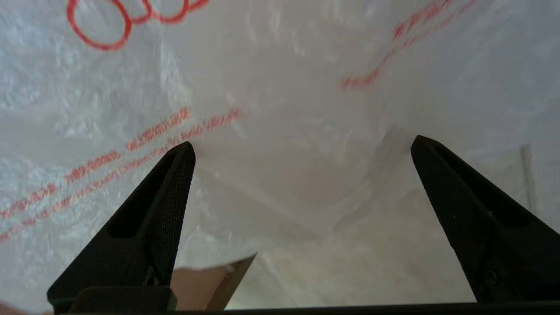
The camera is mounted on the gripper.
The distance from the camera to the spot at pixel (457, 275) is 11.3 inches.
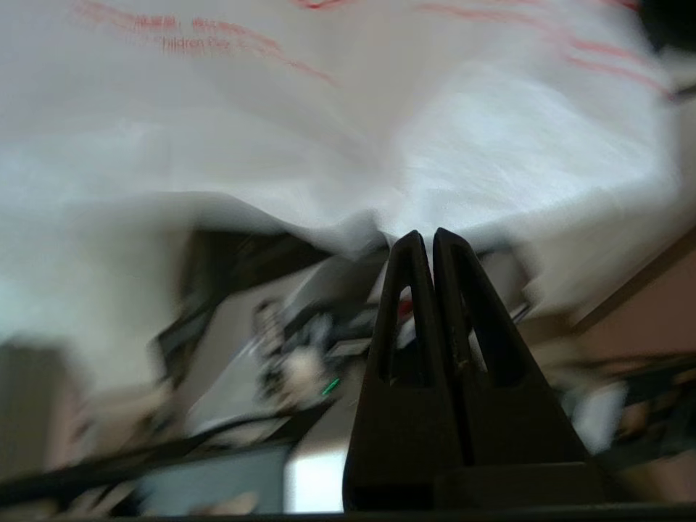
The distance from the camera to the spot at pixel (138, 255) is 32.2 inches.
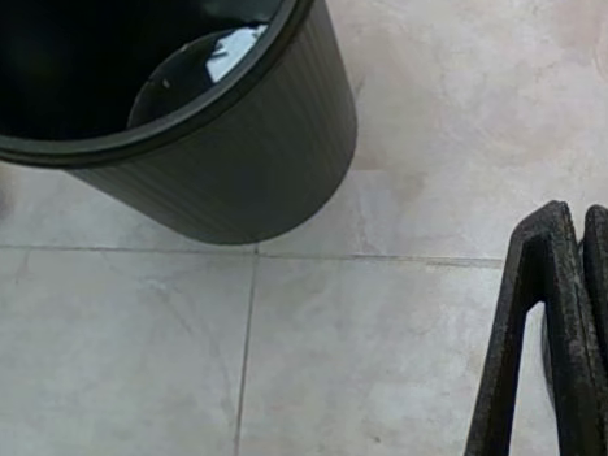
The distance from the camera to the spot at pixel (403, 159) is 28.0 inches.
